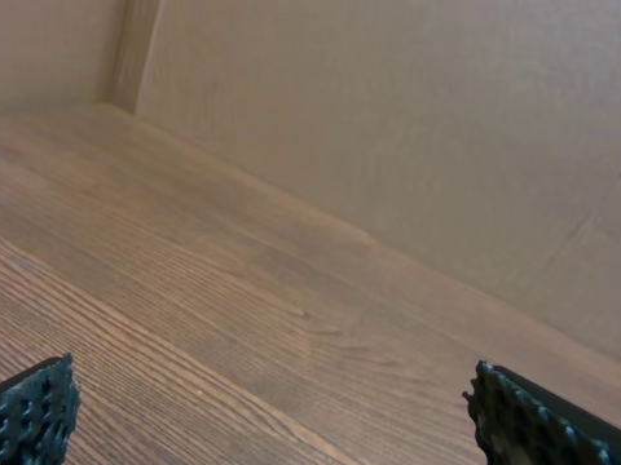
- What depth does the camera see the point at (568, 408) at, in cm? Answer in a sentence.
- Looking through the camera, the point at (568, 408) is about 7.4 centimeters away.
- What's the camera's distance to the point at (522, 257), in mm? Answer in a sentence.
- In camera coordinates, the point at (522, 257) has a depth of 593 millimeters.
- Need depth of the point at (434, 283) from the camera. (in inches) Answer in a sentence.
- The distance from the camera to the point at (434, 283) is 22.6 inches.
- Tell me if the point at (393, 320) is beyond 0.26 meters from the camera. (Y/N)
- Y
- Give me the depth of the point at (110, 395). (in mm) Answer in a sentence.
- From where the picture was taken, the point at (110, 395) is about 258 millimeters away.
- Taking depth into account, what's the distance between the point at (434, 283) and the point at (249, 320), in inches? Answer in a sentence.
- The vector from the point at (434, 283) to the point at (249, 320) has a length of 11.8 inches.
